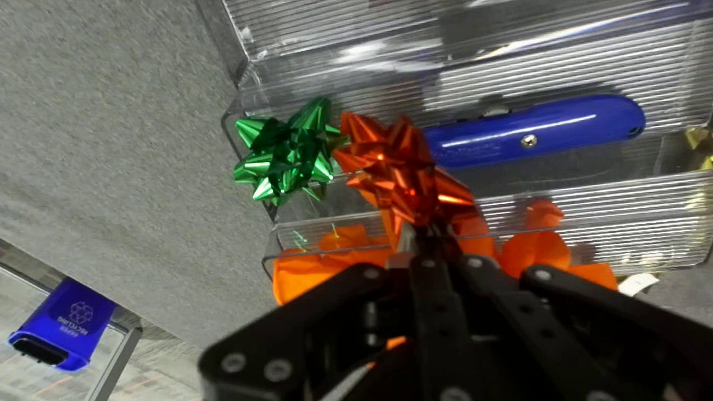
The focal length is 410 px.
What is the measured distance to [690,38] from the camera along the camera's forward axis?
20.2cm

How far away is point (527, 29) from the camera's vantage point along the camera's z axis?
214 mm

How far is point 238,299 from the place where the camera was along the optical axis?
44.7cm

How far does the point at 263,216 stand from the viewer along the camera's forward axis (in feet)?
1.165

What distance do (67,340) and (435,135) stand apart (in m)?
1.897

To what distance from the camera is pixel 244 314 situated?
467mm

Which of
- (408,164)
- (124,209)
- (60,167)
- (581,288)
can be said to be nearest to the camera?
(581,288)

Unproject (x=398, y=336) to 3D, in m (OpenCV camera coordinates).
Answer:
(0.013, 0.041, 0.126)

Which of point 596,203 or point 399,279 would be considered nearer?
point 399,279

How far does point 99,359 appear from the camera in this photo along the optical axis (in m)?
2.014

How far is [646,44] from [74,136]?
1.252 feet

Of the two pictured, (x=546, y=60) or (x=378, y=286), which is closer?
(x=378, y=286)

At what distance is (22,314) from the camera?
1880 mm

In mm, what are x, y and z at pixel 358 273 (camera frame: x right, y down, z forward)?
(0, 21, 118)

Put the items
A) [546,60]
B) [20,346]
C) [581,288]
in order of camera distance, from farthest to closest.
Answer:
[20,346] > [546,60] > [581,288]

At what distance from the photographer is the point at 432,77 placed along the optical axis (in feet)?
0.770

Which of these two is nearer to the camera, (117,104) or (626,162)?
(626,162)

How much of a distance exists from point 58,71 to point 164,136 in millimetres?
76

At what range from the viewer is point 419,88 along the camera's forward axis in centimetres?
23.9

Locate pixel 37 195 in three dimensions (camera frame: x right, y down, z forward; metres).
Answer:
(-0.286, -0.007, 0.365)

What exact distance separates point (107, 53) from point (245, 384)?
268 millimetres

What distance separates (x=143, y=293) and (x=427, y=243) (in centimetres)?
42.0

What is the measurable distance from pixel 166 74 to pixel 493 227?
231 mm
